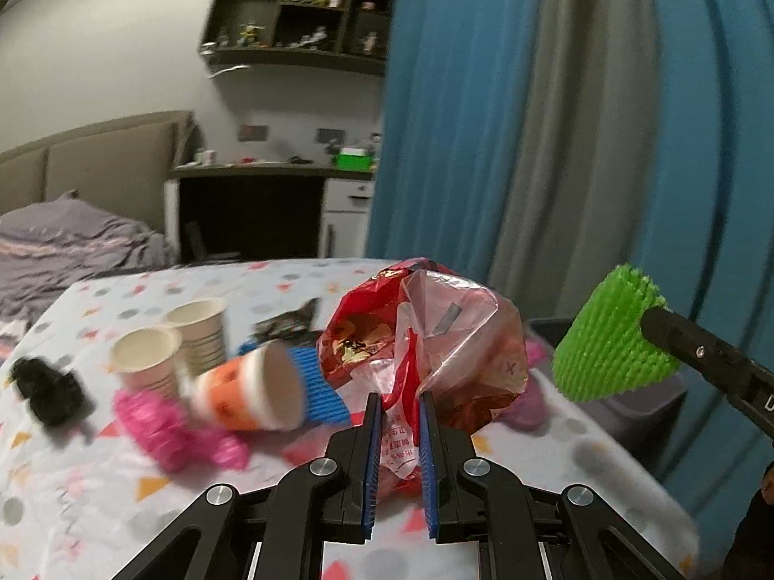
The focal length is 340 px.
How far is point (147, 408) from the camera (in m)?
0.191
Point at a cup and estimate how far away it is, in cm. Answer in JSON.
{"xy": [258, 392], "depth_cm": 22.1}
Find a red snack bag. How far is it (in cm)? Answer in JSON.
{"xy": [418, 329], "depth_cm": 12.3}
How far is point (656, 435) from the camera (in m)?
0.414
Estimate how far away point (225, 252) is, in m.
1.558
